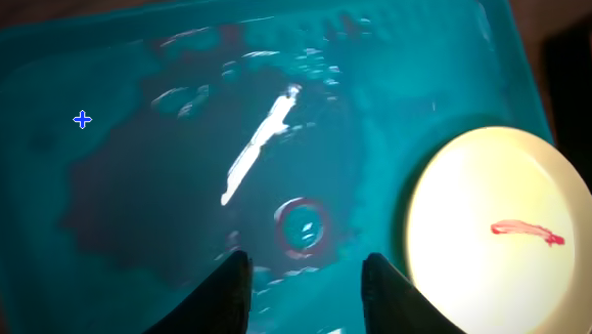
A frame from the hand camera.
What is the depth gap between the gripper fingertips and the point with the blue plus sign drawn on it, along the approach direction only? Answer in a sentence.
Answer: The point with the blue plus sign drawn on it is 12.1 centimeters ahead.
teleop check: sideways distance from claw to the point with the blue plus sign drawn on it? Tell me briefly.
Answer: 14.0 centimeters to the left.
